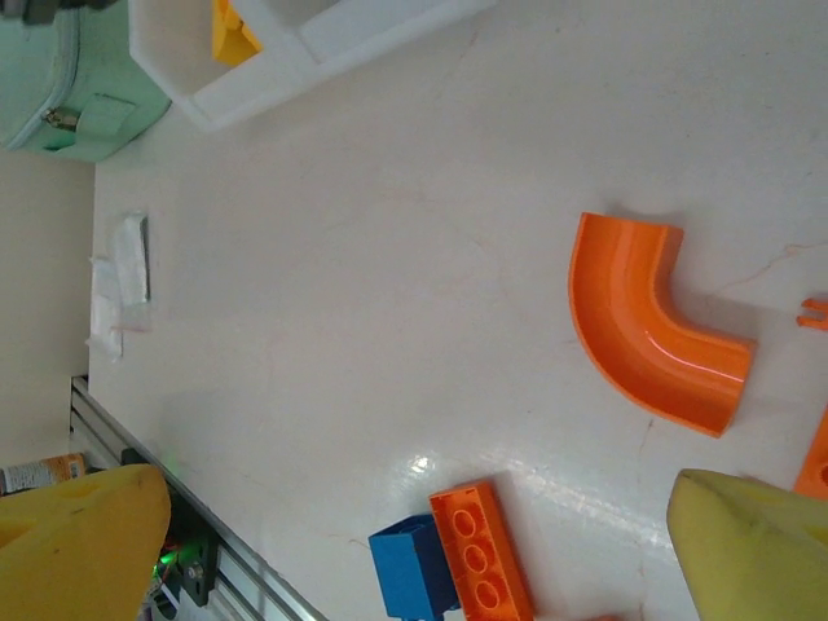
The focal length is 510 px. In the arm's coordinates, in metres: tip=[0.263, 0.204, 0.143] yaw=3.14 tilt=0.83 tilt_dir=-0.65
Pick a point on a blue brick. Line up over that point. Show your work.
Blue brick: pixel (412, 568)
Spot straight below the gripper: (629, 405)
Error right in the picture ≈ -0.093 m
Error up in the picture ≈ -0.086 m
Picture right, in the arm's axes = (cos(yaw), sin(yaw)) = (cos(3.14), sin(3.14)) = (-1.000, 0.002)
Picture up, in the arm's axes = (-sin(yaw), cos(yaw)) = (-0.002, -1.000)
Move = error right × picture right + error up × picture up = -0.093 × (-1.000, 0.002) + (-0.086) × (-0.002, -1.000) = (0.093, 0.086) m
Target = tip + move = (0.263, 0.204) + (0.093, 0.086) = (0.356, 0.290) m
Length of the move = √(0.093² + 0.086²) = 0.127 m
Lined up already (within 0.02 m)? 0.127 ≥ 0.02, so no
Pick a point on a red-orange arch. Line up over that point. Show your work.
Red-orange arch: pixel (655, 330)
Spot straight below the gripper: (629, 405)
Error right in the picture ≈ 0.008 m
Error up in the picture ≈ 0.027 m
Picture right, in the arm's axes = (cos(yaw), sin(yaw)) = (cos(3.14), sin(3.14)) = (-1.000, 0.002)
Picture up, in the arm's axes = (-sin(yaw), cos(yaw)) = (-0.002, -1.000)
Move = error right × picture right + error up × picture up = 0.008 × (-1.000, 0.002) + 0.027 × (-0.002, -1.000) = (-0.008, -0.027) m
Target = tip + move = (0.263, 0.204) + (-0.008, -0.027) = (0.255, 0.177) m
Length of the move = √((-0.008)² + (-0.027)²) = 0.028 m
Lined up already (within 0.02 m)? 0.028 ≥ 0.02, so no
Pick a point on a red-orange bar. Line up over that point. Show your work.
Red-orange bar: pixel (481, 551)
Spot straight below the gripper: (629, 405)
Error right in the picture ≈ -0.067 m
Error up in the picture ≈ -0.076 m
Picture right, in the arm's axes = (cos(yaw), sin(yaw)) = (cos(3.14), sin(3.14)) = (-1.000, 0.002)
Picture up, in the arm's axes = (-sin(yaw), cos(yaw)) = (-0.002, -1.000)
Move = error right × picture right + error up × picture up = -0.067 × (-1.000, 0.002) + (-0.076) × (-0.002, -1.000) = (0.067, 0.076) m
Target = tip + move = (0.263, 0.204) + (0.067, 0.076) = (0.330, 0.280) m
Length of the move = √(0.067² + 0.076²) = 0.101 m
Lined up already (within 0.02 m)? 0.101 ≥ 0.02, so no
